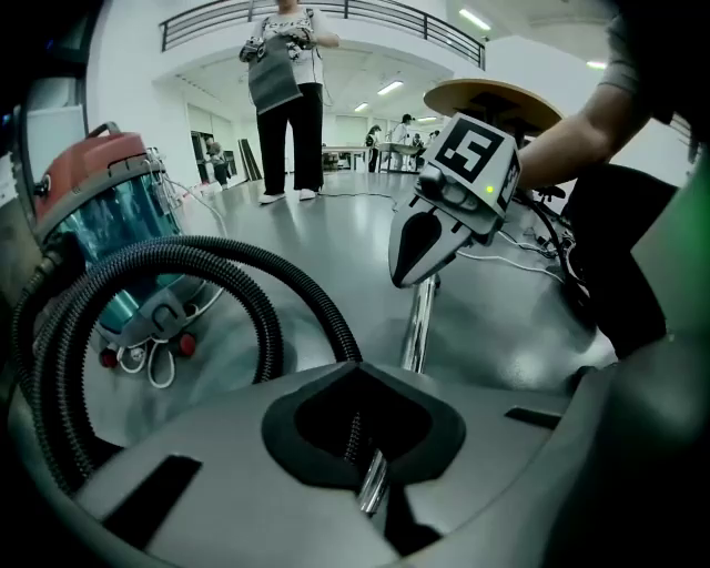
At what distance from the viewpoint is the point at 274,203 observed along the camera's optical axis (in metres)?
1.071

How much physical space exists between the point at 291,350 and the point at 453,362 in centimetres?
28.7

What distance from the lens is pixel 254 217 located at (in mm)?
837

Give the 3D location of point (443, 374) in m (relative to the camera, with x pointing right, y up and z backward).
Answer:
(0.146, -0.156, -0.237)

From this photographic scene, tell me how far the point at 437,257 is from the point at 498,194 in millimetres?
88

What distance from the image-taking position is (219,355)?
0.250 m

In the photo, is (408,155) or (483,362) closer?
(483,362)

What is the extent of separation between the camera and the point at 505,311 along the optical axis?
336 mm

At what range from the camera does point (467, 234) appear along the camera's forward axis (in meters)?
0.155

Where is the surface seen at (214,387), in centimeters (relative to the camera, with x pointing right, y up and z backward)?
(-23.7, -18.1, -20.4)

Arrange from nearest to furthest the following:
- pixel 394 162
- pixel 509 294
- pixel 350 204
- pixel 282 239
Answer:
pixel 509 294
pixel 282 239
pixel 350 204
pixel 394 162

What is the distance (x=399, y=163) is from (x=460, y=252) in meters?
3.434

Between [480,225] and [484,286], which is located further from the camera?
[484,286]

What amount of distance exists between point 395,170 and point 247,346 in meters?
3.670

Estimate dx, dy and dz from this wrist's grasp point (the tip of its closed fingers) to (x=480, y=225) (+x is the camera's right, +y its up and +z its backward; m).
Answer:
(0.121, 0.110, -0.034)

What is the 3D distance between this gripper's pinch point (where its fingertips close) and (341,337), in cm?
13.8

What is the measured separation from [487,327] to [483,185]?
31.7cm

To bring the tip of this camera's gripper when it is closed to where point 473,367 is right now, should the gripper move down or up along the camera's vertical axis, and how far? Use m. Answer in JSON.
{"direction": "down", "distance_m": 0.101}

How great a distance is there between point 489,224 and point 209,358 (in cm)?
47.3

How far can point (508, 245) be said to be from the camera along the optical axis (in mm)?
634

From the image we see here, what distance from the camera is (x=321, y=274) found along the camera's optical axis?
441 millimetres

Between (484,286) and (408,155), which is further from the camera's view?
(408,155)

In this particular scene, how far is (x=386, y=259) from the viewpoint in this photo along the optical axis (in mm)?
502

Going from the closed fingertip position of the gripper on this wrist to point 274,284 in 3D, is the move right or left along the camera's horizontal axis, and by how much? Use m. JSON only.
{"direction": "left", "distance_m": 0.215}

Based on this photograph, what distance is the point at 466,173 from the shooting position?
0.127 metres

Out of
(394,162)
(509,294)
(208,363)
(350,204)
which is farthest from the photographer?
(394,162)

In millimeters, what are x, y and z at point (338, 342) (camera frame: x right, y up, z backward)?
(-24, -92, -238)
